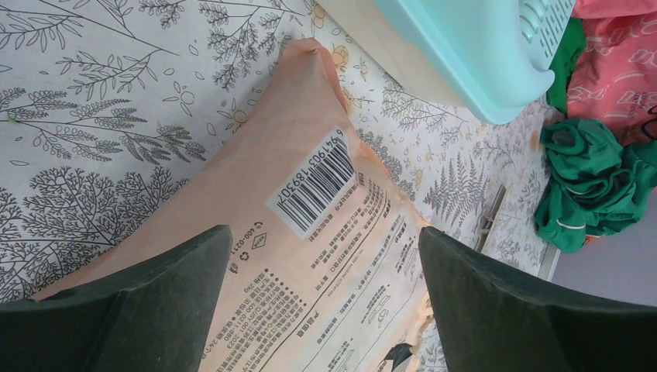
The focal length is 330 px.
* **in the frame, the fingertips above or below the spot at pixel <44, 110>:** below
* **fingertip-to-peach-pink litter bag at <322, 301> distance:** 7.4 centimetres
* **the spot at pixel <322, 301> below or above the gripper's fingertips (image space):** below
